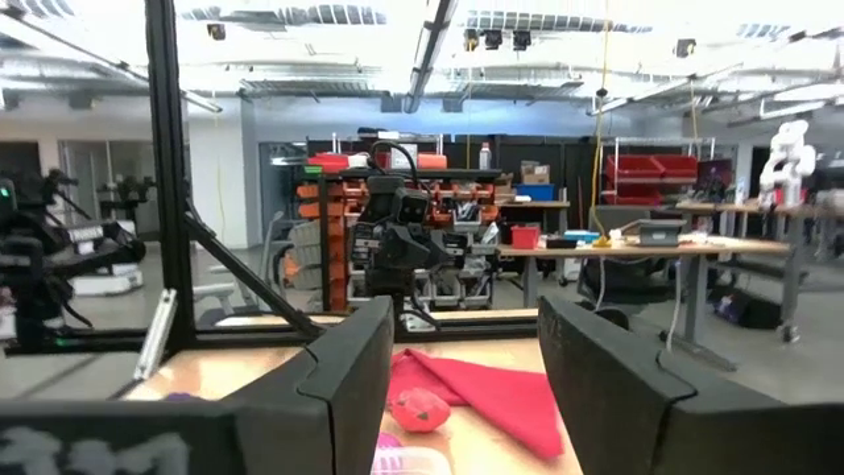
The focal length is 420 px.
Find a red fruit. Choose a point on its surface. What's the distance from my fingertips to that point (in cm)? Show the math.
Where the fingertips would meet: at (464, 310), depth ≈ 10.9 cm
Red fruit: at (420, 411), depth ≈ 47.2 cm
Ahead = object depth - fingertip depth = 47.2 - 10.9 = 36.3 cm
Right of the fingertips ≈ -1.5 cm
Down from the fingertips ≈ 17.5 cm
Straight-line distance = √(ahead² + right² + down²) = √(36.3² + (-1.5)² + 17.5²) = 40.3 cm
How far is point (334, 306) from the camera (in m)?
2.90
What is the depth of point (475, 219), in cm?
254.9
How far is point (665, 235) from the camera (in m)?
2.68
